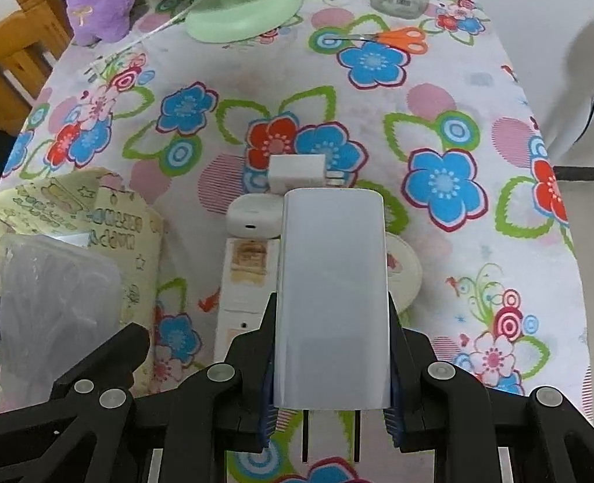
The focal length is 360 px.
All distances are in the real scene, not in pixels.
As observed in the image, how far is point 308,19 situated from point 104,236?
375mm

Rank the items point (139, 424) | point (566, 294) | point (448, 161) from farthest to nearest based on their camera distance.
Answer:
point (448, 161)
point (566, 294)
point (139, 424)

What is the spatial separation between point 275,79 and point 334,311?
1.156ft

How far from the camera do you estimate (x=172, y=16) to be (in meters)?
0.46

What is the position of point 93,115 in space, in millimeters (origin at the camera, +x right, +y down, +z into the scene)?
(-276, -160, 401)

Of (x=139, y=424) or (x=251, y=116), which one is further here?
(x=251, y=116)

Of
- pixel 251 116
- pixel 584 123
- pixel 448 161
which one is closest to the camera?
pixel 448 161

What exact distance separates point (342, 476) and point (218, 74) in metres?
0.43

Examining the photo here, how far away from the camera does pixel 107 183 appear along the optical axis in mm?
236

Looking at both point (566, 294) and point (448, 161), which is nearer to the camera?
point (566, 294)

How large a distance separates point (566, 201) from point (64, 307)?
54.00 inches

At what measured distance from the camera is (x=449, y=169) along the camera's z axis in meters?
0.30

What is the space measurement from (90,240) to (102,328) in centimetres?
11.8

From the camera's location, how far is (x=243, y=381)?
3.19 inches

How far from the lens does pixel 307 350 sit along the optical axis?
8.0 centimetres

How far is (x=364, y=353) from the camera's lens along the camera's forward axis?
0.257 ft

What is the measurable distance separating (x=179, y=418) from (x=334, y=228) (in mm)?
58

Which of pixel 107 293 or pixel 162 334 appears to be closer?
pixel 107 293

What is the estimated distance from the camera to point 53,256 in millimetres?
120

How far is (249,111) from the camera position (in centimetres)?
36.0

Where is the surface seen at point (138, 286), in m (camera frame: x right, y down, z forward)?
(-0.126, 0.037, 0.262)

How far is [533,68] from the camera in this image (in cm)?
58.4

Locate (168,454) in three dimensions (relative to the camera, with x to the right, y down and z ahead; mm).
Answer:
(-25, 41, 56)
